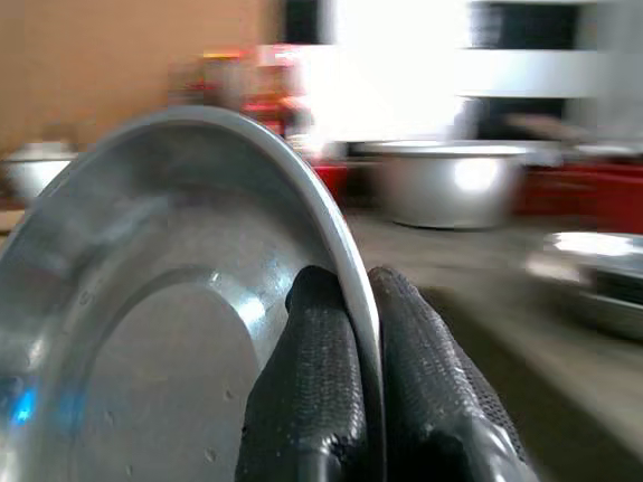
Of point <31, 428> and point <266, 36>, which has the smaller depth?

Point <31, 428>

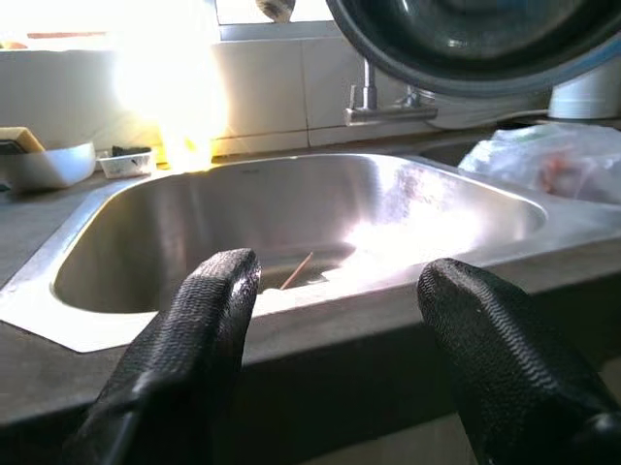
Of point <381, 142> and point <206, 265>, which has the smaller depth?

Point <206, 265>

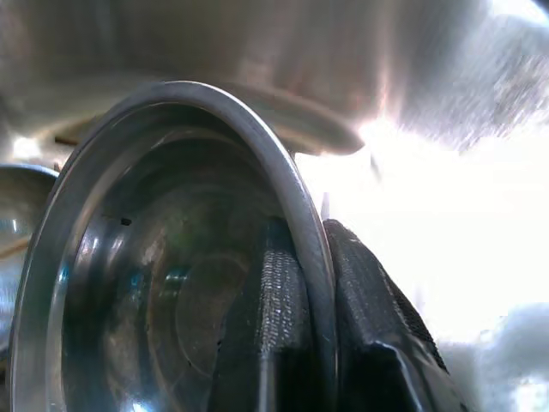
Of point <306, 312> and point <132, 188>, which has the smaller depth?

Point <306, 312>

